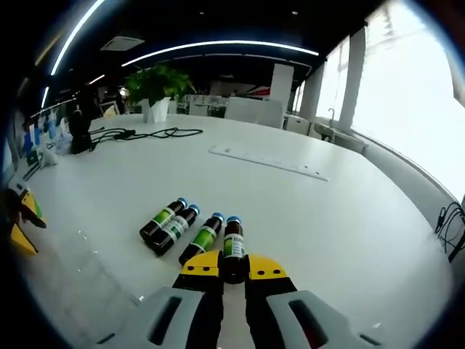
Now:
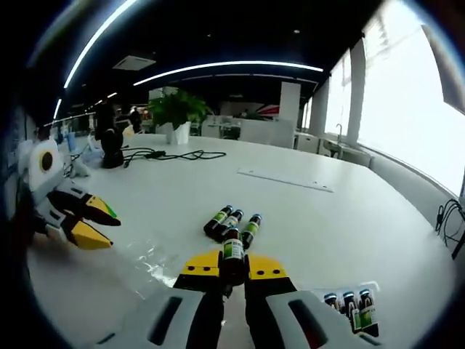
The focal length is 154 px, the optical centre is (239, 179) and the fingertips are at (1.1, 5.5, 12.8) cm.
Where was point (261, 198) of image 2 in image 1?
[240, 183]
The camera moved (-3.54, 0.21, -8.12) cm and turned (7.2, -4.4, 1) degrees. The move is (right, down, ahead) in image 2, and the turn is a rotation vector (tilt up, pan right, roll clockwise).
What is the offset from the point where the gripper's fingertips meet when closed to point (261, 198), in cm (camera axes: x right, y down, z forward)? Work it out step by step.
In image 1: (240, 183)
Lens distortion: small
Without the rotation = (240, 183) rotated by (-7.2, 4.4, -1) degrees = (252, 202)
Parallax in x = 252 - 261 = -9 px, too small to triangulate
Estimated depth ~ 32.6 cm
Right of the camera = (x - centre x) * depth / focal length = (261 - 239) * 32.6 / 154 = 4.7 cm
Down from the camera = (y - centre y) * depth / focal length = (198 - 179) * 32.6 / 154 = 4.0 cm
Offset = (right, down, depth) - fingertips = (4.7, 4.0, 32.6) - (1.1, 5.5, 12.8) = (3.6, -1.5, 19.8) cm
Between the fingers? no
